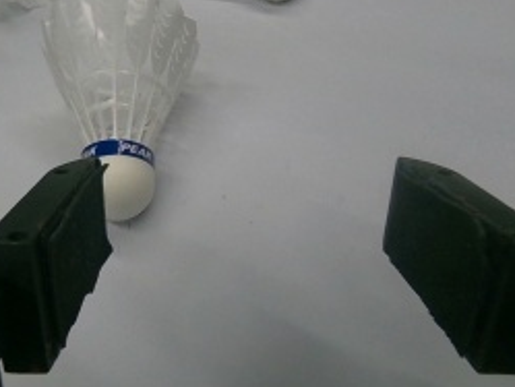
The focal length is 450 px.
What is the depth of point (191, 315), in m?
0.135
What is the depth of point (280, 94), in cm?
19.7
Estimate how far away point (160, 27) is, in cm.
16.4
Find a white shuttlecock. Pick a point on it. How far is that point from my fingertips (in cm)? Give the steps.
Where the fingertips would meet: at (245, 202), depth: about 11.2 cm
White shuttlecock: at (120, 46), depth: about 15.8 cm
Forward = object depth - fingertip depth = 15.8 - 11.2 = 4.6 cm
Right of the fingertips: about -4.0 cm
Down from the fingertips: about -5.2 cm
Distance = sqrt(forward^2 + right^2 + down^2) = sqrt(4.6^2 + (-4.0)^2 + (-5.2)^2) = 8.0 cm
